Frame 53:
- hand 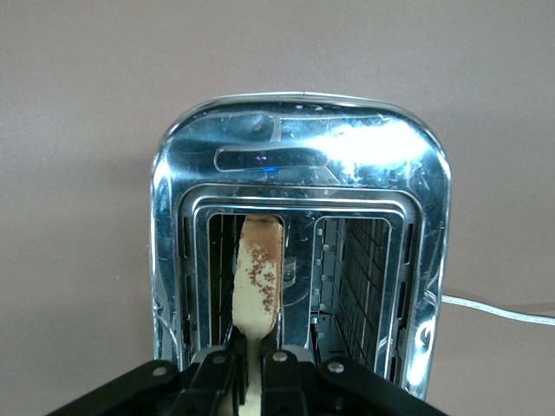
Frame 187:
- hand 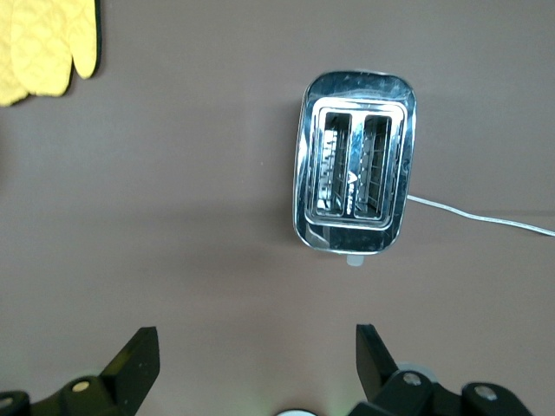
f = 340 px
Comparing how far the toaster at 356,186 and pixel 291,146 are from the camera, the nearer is the toaster at 356,186.
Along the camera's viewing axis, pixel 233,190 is 0.66 m out.
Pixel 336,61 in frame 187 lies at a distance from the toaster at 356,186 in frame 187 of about 0.28 m.
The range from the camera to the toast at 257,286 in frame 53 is 0.14 m.
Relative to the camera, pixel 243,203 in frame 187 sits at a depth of 0.66 m.
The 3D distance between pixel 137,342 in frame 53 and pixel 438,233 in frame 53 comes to 0.35 m.
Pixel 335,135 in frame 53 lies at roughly 0.15 m from the camera.
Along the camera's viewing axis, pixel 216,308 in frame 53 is 0.18 m out.
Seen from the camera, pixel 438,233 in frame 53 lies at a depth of 0.16 m.
